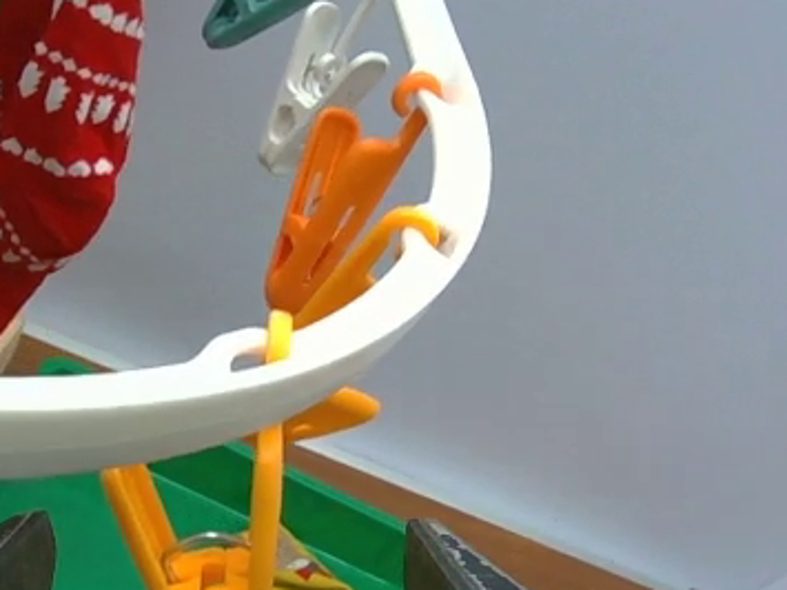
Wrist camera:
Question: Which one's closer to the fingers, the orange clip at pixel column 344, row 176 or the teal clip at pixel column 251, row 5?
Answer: Pretty sure it's the orange clip.

